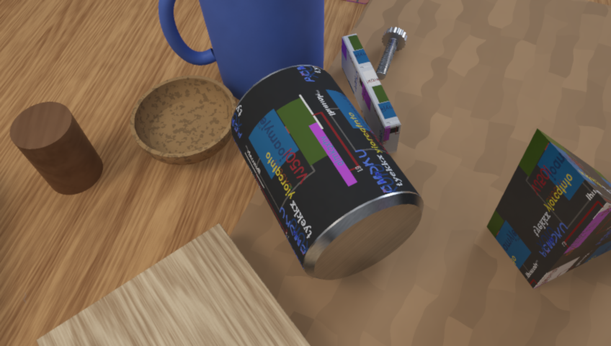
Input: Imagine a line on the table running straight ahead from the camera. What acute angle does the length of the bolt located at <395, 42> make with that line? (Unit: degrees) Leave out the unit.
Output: 24
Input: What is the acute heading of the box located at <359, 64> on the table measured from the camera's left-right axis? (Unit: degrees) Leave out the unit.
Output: 75
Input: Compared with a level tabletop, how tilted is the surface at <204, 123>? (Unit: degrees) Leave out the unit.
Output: 0
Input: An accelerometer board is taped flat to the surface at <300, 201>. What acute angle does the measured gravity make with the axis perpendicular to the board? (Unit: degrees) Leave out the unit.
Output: 45
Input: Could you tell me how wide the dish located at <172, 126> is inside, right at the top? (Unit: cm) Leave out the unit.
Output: 7
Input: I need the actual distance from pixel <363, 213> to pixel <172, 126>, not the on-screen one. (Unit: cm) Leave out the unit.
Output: 18
